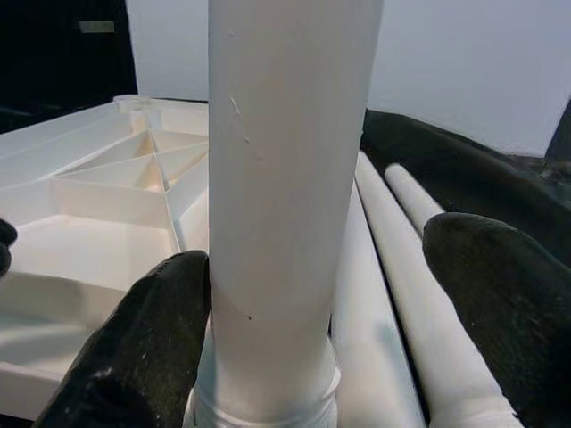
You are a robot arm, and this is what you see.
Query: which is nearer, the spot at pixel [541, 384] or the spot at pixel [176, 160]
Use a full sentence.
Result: Comparing the spot at pixel [541, 384] with the spot at pixel [176, 160], the nearer to the camera is the spot at pixel [541, 384].
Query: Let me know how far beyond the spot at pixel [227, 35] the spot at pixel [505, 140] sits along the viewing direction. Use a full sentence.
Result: Measured from the camera, the spot at pixel [505, 140] sits behind the spot at pixel [227, 35] by 471 mm.
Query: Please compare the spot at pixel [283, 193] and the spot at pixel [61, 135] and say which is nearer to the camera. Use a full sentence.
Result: Checking the spot at pixel [283, 193] against the spot at pixel [61, 135], the one with less depth is the spot at pixel [283, 193].
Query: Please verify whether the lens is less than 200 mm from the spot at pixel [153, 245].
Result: no
